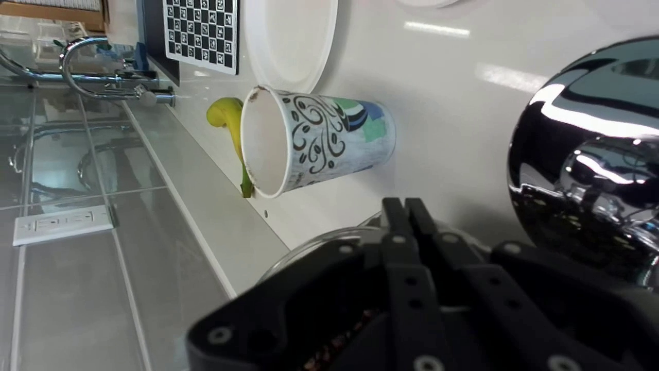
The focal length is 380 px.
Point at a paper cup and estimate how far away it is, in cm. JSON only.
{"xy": [316, 138], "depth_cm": 27.0}
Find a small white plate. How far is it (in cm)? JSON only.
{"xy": [289, 24], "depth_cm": 45.3}
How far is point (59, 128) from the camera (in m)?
0.838
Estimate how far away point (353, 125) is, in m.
0.294
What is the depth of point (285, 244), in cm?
53.7
